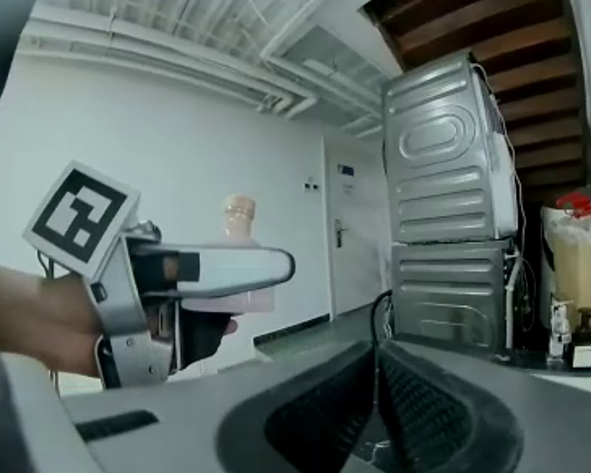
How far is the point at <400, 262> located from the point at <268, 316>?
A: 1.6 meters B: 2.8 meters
A
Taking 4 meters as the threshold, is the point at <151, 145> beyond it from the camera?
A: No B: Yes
A
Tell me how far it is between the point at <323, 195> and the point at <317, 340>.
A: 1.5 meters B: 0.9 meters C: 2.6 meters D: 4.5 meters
A
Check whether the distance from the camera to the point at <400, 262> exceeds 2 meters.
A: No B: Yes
A
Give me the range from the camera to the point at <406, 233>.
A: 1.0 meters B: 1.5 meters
A
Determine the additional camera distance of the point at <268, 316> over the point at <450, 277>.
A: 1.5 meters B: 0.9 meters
A
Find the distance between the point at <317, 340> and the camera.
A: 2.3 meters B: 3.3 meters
A
